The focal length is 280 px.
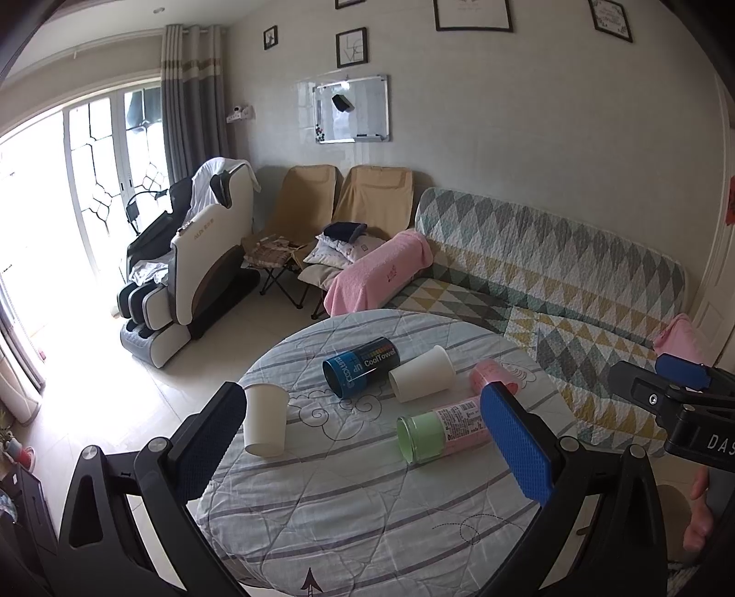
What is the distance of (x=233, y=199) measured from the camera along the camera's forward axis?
1.713 metres

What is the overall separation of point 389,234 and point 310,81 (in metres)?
1.275

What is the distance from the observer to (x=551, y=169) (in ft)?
3.483

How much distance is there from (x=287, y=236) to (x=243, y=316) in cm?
68.6

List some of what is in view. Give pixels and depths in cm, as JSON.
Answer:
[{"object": "round table", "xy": [367, 514], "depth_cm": 26.6}, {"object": "massage chair", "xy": [193, 266], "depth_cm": 143.8}, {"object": "blue CoolTowel canister", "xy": [361, 366], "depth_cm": 40.8}, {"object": "white paper cup", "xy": [423, 373], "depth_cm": 39.4}, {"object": "pink cup", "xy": [494, 374], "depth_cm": 37.4}, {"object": "green-and-pink canister", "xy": [443, 429], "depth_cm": 30.3}]

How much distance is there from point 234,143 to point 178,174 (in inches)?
26.06

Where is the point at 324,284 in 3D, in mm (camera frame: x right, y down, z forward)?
(-190, -95, 1468)

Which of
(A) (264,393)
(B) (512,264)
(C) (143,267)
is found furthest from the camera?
(C) (143,267)

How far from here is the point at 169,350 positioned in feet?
4.697

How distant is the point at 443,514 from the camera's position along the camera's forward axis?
256 mm

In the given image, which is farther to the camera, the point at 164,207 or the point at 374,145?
the point at 164,207

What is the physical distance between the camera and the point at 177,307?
1384 mm

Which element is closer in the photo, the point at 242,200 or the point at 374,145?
the point at 374,145

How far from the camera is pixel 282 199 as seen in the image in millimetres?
2046

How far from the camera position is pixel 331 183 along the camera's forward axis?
182.8cm

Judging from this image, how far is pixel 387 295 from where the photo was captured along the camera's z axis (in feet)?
3.880

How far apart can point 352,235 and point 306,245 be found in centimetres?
34.4

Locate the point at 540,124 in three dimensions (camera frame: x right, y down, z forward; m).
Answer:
(0.884, -0.875, 0.978)
